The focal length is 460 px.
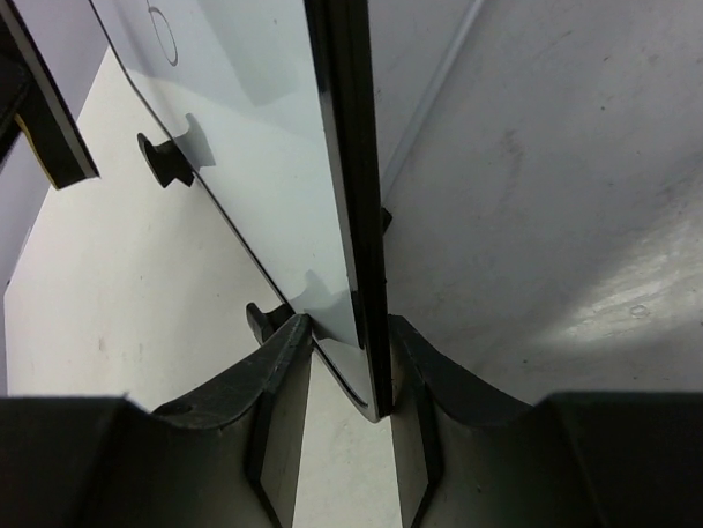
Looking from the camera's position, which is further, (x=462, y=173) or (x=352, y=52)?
(x=462, y=173)

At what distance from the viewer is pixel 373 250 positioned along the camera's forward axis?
3.53 inches

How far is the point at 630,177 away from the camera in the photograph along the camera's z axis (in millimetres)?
112

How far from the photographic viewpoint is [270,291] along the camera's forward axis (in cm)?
22.0

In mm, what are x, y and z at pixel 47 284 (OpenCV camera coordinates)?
(-391, 27, 577)

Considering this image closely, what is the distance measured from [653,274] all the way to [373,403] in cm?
7.9

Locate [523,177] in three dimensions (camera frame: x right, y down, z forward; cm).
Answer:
(5.0, -2.5, 13.2)

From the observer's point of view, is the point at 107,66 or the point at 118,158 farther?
the point at 107,66

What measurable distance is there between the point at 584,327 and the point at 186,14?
0.130m

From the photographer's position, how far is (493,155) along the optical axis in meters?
0.139

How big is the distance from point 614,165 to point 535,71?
0.123 feet

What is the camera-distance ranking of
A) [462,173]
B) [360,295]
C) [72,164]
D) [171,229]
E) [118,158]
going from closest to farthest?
[360,295]
[462,173]
[72,164]
[171,229]
[118,158]

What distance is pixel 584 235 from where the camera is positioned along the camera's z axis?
11.9cm

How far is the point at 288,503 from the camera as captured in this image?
0.097 m

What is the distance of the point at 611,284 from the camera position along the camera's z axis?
0.114 m

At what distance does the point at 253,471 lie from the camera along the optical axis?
6.5 cm

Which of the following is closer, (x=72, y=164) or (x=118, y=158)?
(x=72, y=164)

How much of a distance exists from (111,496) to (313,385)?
0.163 meters

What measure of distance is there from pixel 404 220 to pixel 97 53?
471mm

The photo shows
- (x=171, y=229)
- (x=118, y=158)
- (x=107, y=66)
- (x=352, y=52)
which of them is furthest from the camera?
(x=107, y=66)

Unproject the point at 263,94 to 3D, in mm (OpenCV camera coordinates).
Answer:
(-18, -34, 91)

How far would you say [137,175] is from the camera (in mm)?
362

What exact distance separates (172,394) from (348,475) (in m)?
0.163
